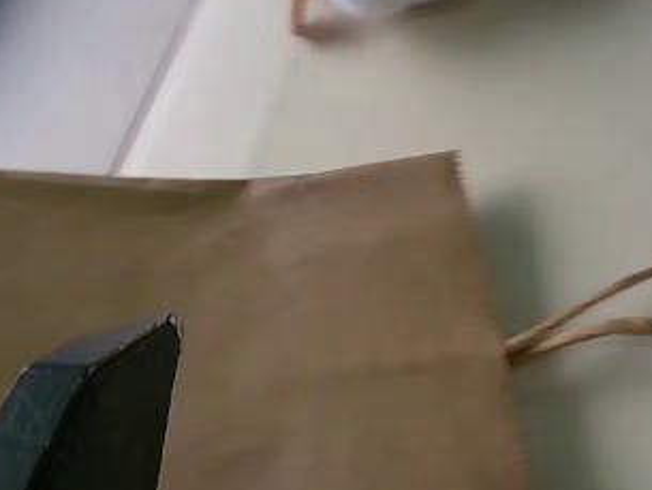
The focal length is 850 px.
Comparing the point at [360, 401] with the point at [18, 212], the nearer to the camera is the point at [360, 401].
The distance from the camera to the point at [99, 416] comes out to 8 cm.
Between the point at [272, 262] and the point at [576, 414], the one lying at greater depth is the point at [272, 262].
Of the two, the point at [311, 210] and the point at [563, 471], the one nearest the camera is the point at [563, 471].
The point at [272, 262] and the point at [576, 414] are 8 cm apart.
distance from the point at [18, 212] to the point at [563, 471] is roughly 15 cm
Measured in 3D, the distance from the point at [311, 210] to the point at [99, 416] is 15 cm.
